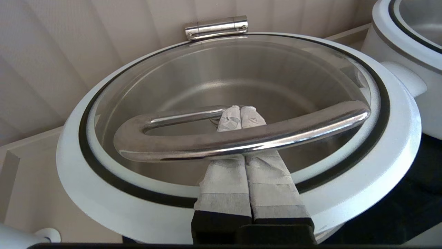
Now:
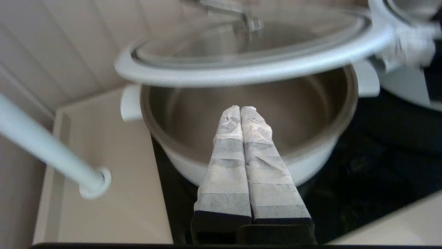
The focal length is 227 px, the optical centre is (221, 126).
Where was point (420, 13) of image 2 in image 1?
[428, 29]
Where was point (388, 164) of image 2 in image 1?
[411, 217]
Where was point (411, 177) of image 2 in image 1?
out of view
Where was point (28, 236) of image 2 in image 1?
out of view
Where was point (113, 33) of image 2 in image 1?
[70, 53]
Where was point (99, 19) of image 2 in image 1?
[51, 37]
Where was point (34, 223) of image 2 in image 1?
out of view
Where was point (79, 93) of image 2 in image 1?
[31, 125]
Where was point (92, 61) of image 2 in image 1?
[45, 87]
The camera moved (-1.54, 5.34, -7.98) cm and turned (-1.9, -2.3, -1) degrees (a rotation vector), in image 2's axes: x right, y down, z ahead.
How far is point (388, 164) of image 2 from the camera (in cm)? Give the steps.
Match in image 1: (411, 217)
Lens distortion: small
With the camera's turn undone = (411, 217) rotated by (1.9, 2.3, 1) degrees = (423, 215)
Shift in y = 215 - 164 = 51 px
Pixels from centre = 215 - 126 = 89 px
Depth = (focal length · move down - pixels from centre · move ahead) / shift = (227 · 5.34 - 89 · (-7.98)) / 51 = (1212.18 - (-710.22)) / 51 = 1922.4 / 51 = 37.7 cm
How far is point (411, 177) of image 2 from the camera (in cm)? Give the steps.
Match in image 1: out of view, so can't triangulate
Depth ≈ 35.8 cm
